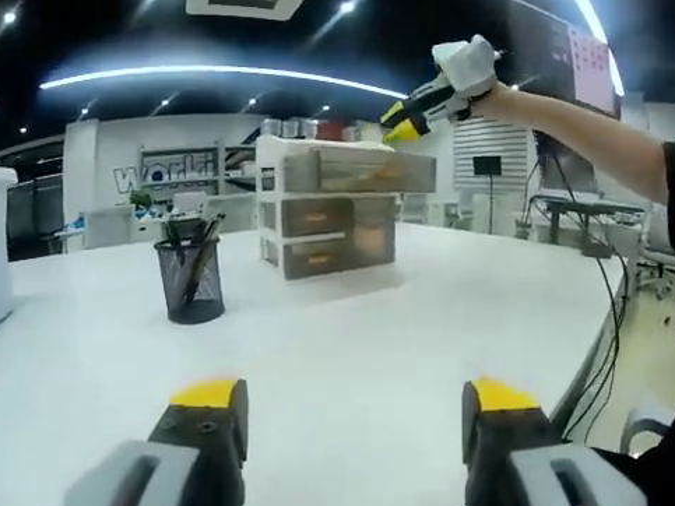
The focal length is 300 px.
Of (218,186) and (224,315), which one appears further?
(218,186)

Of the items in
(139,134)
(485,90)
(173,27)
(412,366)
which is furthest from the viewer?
(139,134)

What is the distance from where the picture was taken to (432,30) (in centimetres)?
255.3

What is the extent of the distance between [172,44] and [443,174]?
5174 mm

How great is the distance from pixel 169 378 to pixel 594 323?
1.521 feet

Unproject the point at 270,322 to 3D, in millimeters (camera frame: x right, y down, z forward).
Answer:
(-80, 82, 338)

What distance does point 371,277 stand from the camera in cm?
50.4

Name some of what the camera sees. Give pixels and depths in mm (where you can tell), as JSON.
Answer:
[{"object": "white desk", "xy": [364, 322], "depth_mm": 334}, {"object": "black mesh pen holder", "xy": [189, 280]}]

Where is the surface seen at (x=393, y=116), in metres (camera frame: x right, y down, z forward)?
(0.080, -0.200, 0.394)

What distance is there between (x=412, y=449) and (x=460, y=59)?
1.312 feet

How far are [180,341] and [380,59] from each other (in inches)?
165.13

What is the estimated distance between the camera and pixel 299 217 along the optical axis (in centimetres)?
46.1

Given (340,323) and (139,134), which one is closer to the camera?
(340,323)

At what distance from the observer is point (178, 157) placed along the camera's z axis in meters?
4.534

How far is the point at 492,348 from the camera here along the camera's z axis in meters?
0.250

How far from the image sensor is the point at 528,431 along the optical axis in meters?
0.064

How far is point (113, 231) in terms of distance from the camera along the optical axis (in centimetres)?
174.4

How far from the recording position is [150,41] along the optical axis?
7.105 feet
